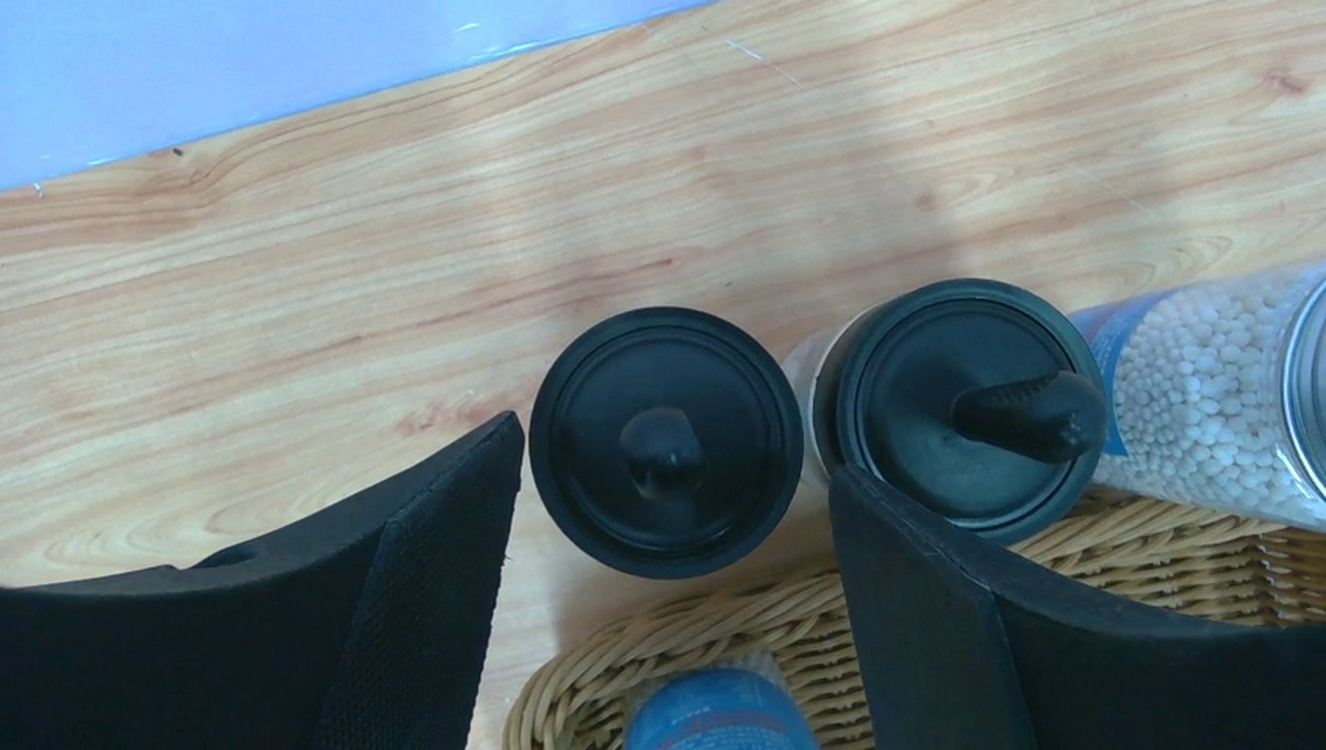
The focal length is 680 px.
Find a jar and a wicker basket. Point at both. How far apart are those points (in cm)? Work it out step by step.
Jar: at (1207, 347), depth: about 14.6 cm
Wicker basket: at (1217, 566), depth: about 25.0 cm
Offset across the image: about 11.6 cm
Depth offset = 25.0 - 14.6 = 10.4 cm
Total distance = sqrt(offset across the image^2 + depth offset^2) = sqrt(11.6^2 + 10.4^2) = 15.6 cm
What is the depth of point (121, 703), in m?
0.045
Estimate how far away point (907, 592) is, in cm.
10.1
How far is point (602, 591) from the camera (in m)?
0.258
